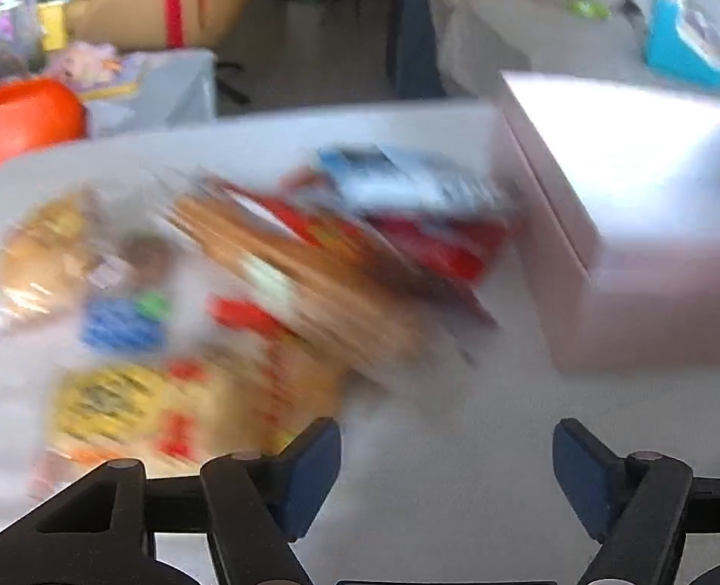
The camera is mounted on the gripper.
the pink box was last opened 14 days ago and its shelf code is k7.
**Question:** What's the depth of the point at [138, 421] in this frame? No need to be exact.
**Answer:** about 16 centimeters

**Question:** Which is farther out, the spot at [95, 107] or the spot at [294, 393]?
**Answer:** the spot at [95, 107]

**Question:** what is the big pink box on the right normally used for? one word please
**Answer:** storage

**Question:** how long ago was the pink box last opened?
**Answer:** 14 days ago

**Question:** Distance from camera to the point at [48, 263]: does it exceed 14 centimeters? Answer yes or no.
**Answer:** yes

**Question:** For this photo, is the point at [321, 278] or the red pack at [442, 241] closer to the camera?
**Answer:** the point at [321, 278]

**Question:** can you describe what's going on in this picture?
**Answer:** a dark two-fingered gripper is open over a pale table with a loose pile of colorful packets, and a box stands on the right. the middle of the shot is pretty blurry, and there's more clutter in the background.

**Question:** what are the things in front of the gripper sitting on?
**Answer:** a white tabletop

